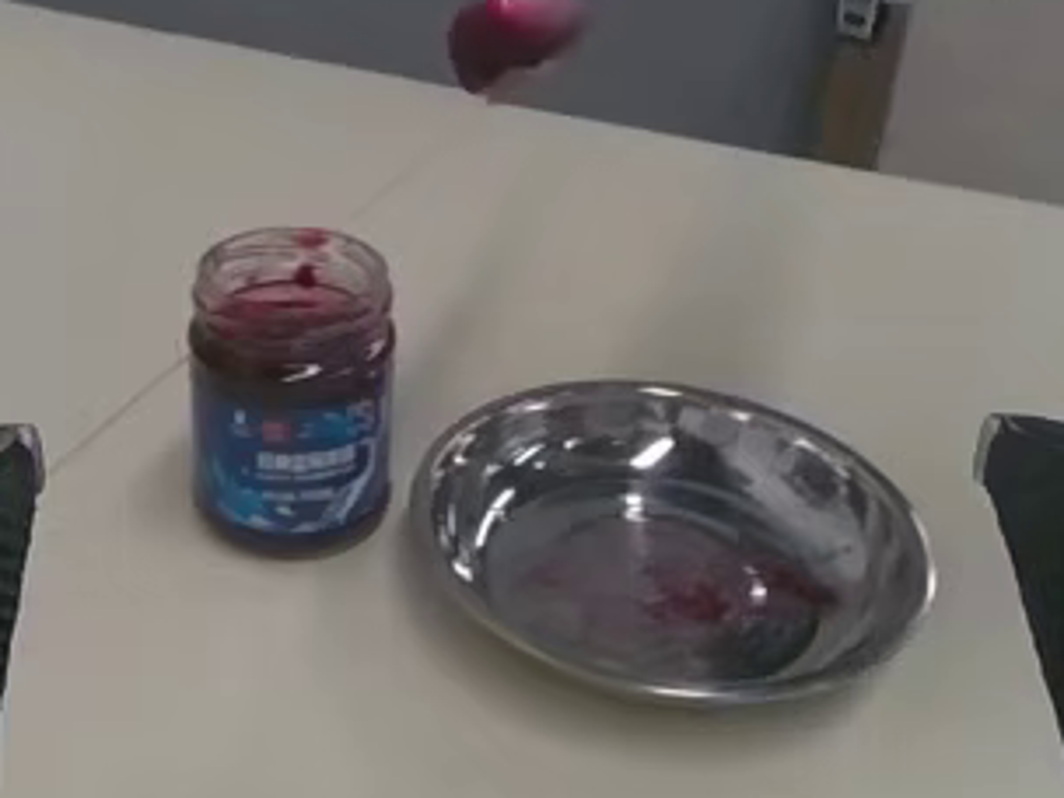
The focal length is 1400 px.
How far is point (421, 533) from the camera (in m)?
0.368
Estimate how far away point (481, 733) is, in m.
0.335
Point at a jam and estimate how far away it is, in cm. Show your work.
Position in the image: (288, 337)
Edge pixels: (292, 232), (292, 551)
Size in pixels = 551 − 232 = 319 px
Actual size ≈ 8.6 cm
Depth = focal length × actual size ÷ size in pixels = 1400 × 8.6 ÷ 319 = 37.7 cm
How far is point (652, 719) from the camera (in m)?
0.340
